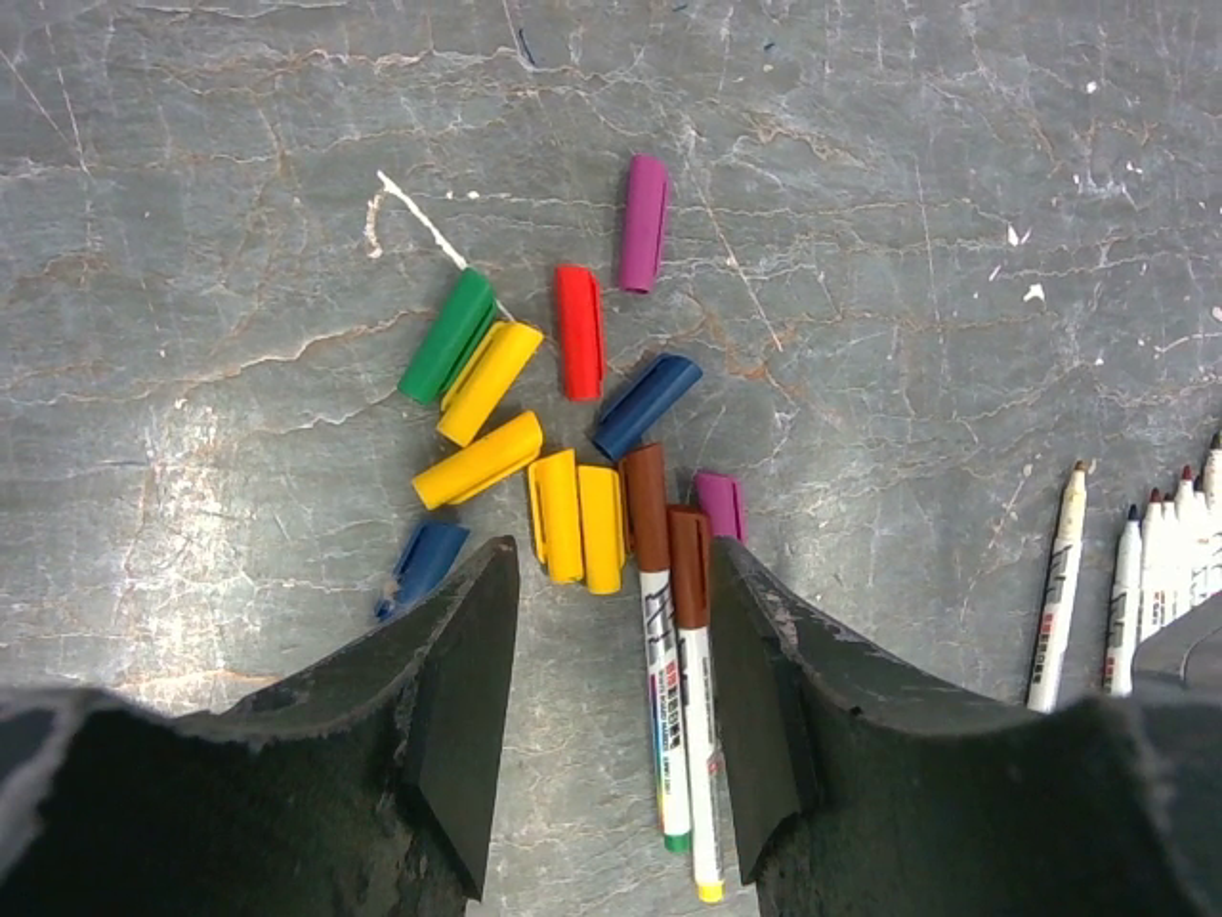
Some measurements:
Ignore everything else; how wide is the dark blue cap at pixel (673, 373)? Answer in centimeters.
1.6 cm
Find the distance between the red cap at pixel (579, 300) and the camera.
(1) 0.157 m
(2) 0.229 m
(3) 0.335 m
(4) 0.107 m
2
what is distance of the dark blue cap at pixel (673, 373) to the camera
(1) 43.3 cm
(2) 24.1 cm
2
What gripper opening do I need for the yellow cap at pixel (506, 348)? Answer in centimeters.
1.5 cm
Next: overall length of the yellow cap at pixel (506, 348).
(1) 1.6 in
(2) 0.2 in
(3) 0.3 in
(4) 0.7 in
1
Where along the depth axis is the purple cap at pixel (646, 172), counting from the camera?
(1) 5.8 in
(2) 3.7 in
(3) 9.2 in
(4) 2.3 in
3
